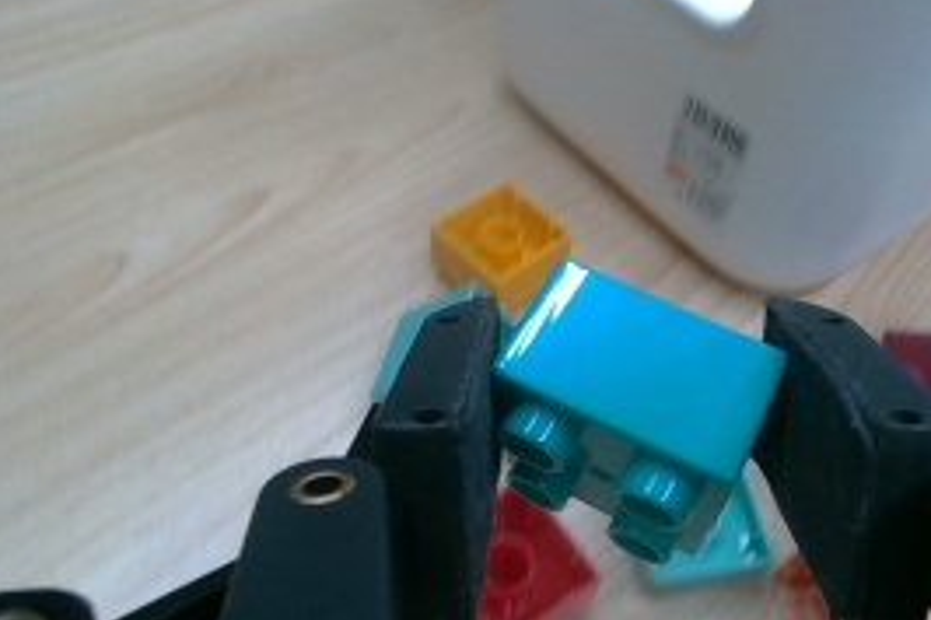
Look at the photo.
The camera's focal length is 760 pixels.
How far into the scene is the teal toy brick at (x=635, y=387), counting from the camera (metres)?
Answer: Relative to the camera, the teal toy brick at (x=635, y=387) sits at a depth of 0.089 metres.
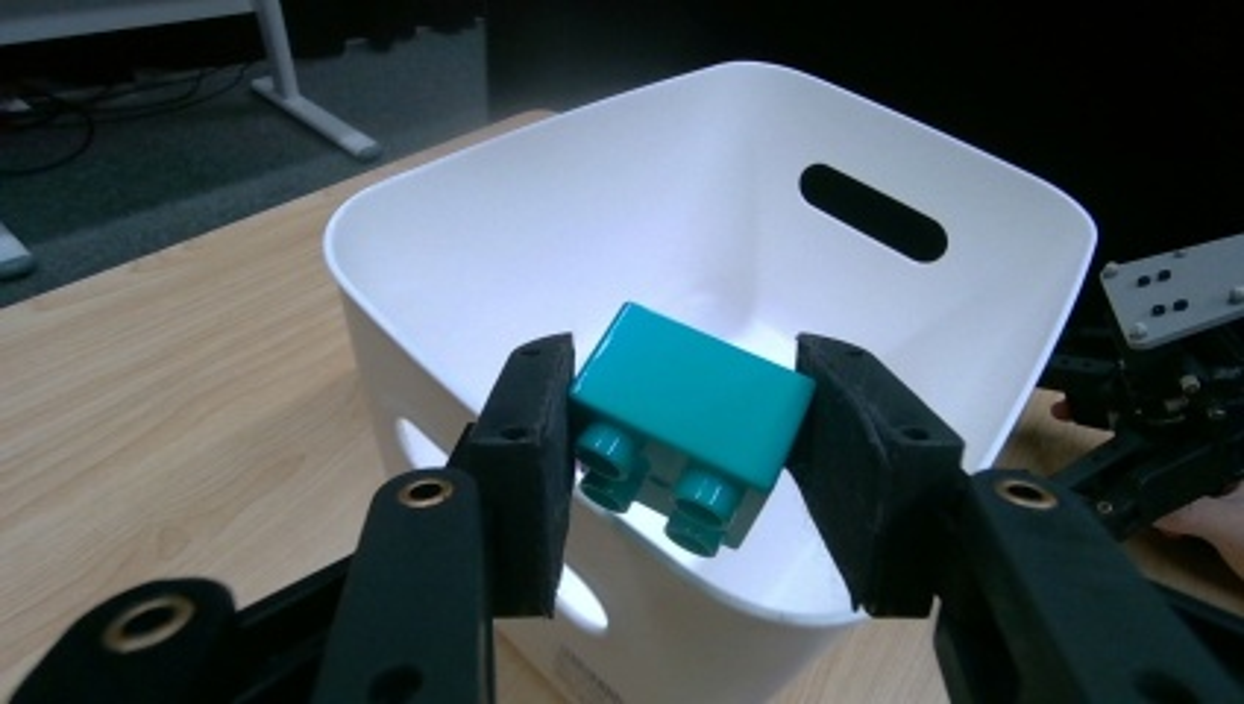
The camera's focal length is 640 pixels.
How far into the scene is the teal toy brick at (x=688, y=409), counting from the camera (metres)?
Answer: Relative to the camera, the teal toy brick at (x=688, y=409) sits at a depth of 0.090 metres.
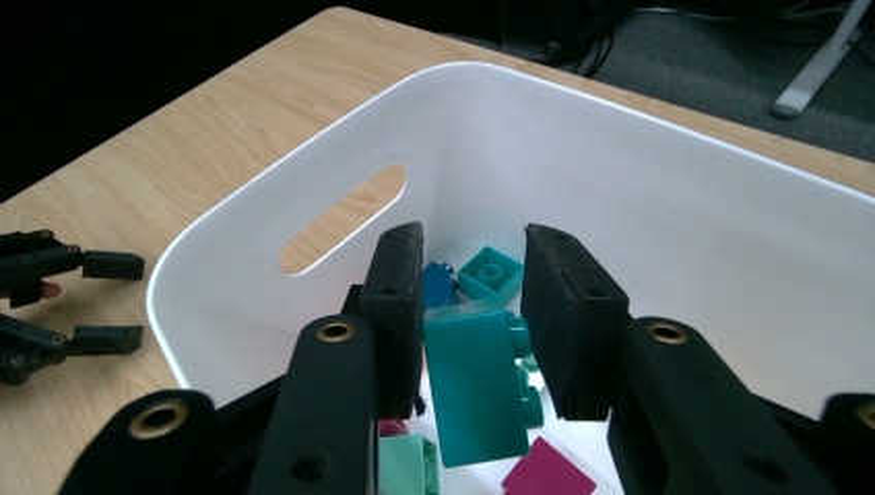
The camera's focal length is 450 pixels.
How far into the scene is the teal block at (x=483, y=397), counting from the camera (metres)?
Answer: Relative to the camera, the teal block at (x=483, y=397) sits at a depth of 0.087 metres.
